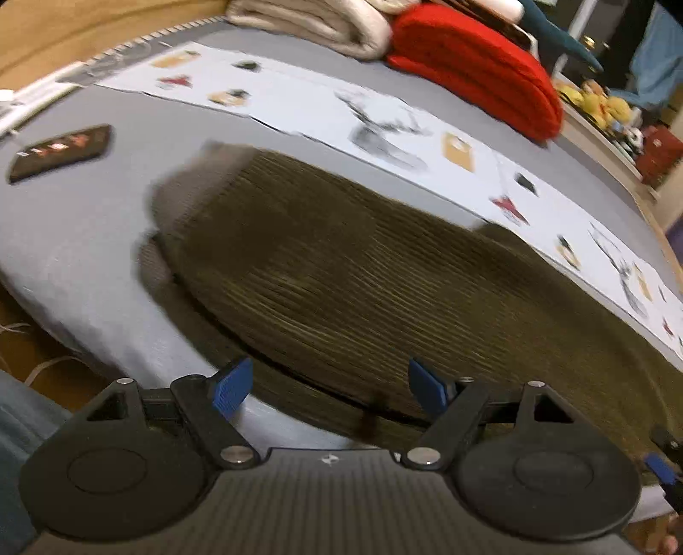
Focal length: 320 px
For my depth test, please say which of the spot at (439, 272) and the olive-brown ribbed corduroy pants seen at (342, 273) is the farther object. The spot at (439, 272) sits farther back.
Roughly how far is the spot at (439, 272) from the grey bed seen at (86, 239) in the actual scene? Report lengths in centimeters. Roughly 34.0 cm.
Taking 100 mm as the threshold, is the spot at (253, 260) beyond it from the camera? Yes.
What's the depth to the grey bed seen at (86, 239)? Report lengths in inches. 9.0 in, roughly.
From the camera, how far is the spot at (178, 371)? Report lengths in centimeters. Maybe 19.3 cm.
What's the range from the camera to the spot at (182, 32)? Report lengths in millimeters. The camera is 623 mm from the spot at (182, 32).
